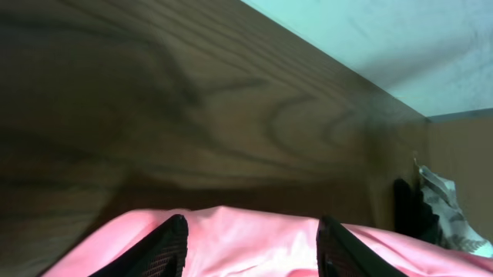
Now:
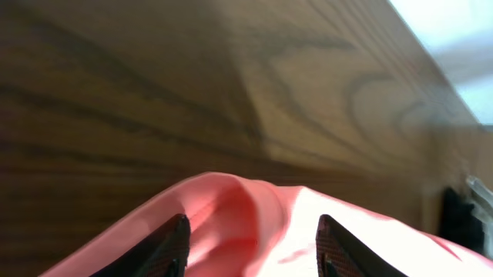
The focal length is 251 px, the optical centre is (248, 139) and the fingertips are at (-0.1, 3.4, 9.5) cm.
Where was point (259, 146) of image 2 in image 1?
[182, 181]
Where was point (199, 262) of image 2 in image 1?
out of view
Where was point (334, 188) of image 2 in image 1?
[265, 201]
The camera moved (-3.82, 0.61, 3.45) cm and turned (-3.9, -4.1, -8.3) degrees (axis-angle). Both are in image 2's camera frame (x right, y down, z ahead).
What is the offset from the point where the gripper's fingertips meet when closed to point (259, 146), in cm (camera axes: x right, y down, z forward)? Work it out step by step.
Match in image 1: (182, 181)
Lens distortion: small
Corrected for the turn = (182, 181) rotated by (3.9, 4.1, 8.3) degrees = (197, 155)
Shift in x = 197 - 259 = -62 px
Pixels from centre = 197 - 248 = -51 px
Depth = (focal length * move right - pixels from centre * move ahead) / shift = (251 * (-3.82) - (-51) * 3.45) / (-62) = (-958.82 - (-175.95)) / (-62) = -782.87 / (-62) = 12.6 cm
Right of the camera = (x - centre x) * depth / focal length = (259 - 248) * 12.6 / 251 = 0.6 cm
Down from the camera = (y - centre y) * depth / focal length = (146 - 139) * 12.6 / 251 = 0.4 cm
Offset = (right, down, depth) - fingertips = (0.6, 0.4, 12.6) - (-0.1, 3.4, 9.5) = (0.7, -3.0, 3.1) cm
Would closing now pinch that exact spot? no
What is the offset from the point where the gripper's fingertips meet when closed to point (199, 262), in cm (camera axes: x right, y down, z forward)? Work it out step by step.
Match in image 1: out of view, so can't triangulate
Estimated depth: about 10.0 cm
Right of the camera = (x - centre x) * depth / focal length = (199 - 248) * 10.0 / 251 = -2.0 cm
Down from the camera = (y - centre y) * depth / focal length = (262 - 139) * 10.0 / 251 = 4.9 cm
Offset = (right, down, depth) - fingertips = (-2.0, 4.9, 10.0) - (-0.1, 3.4, 9.5) = (-1.9, 1.5, 0.5) cm
Would closing now pinch that exact spot? maybe
